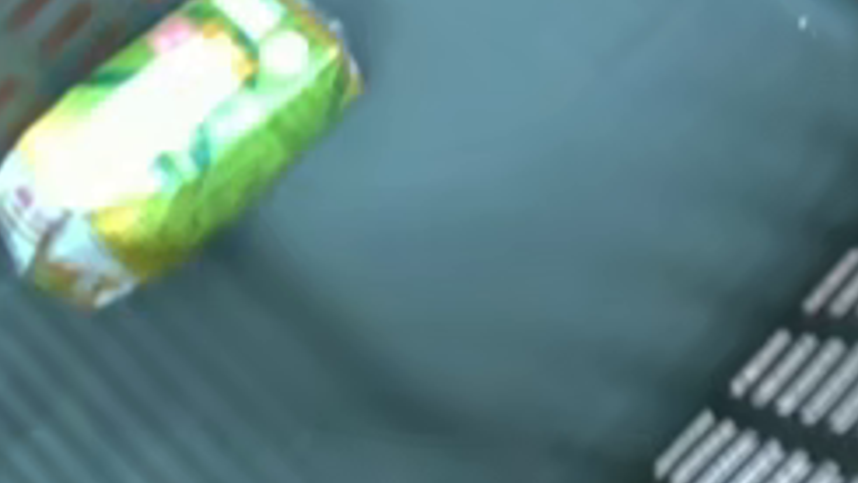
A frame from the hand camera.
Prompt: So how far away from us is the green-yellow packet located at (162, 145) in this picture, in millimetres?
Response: 391 millimetres

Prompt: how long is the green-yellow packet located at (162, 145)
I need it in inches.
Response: 5.6 inches

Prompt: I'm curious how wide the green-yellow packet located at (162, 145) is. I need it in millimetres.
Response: 70 millimetres

